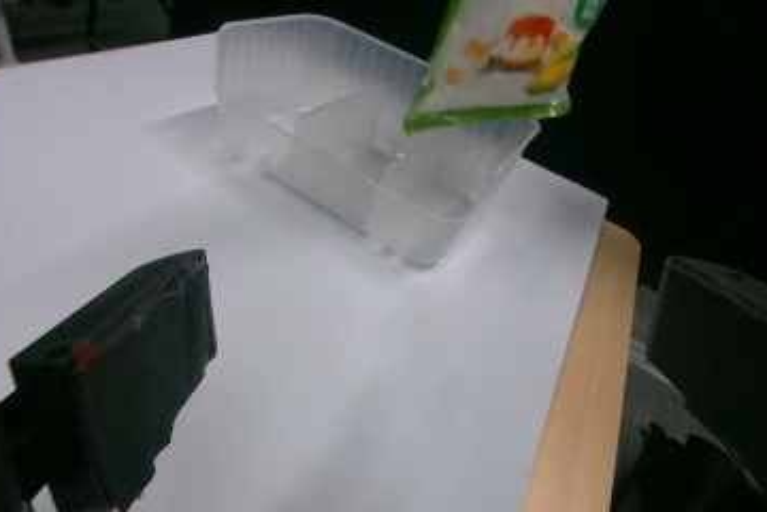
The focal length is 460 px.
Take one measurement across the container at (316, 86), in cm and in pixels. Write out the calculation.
True size: about 23.4 cm
Edges: (218, 56), (487, 200)
Apparent size = sqrt((487 - 218)^2 + (200 - 56)^2) = 305 px
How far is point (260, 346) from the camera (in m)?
0.257
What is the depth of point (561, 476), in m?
0.265
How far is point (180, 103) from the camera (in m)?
0.422
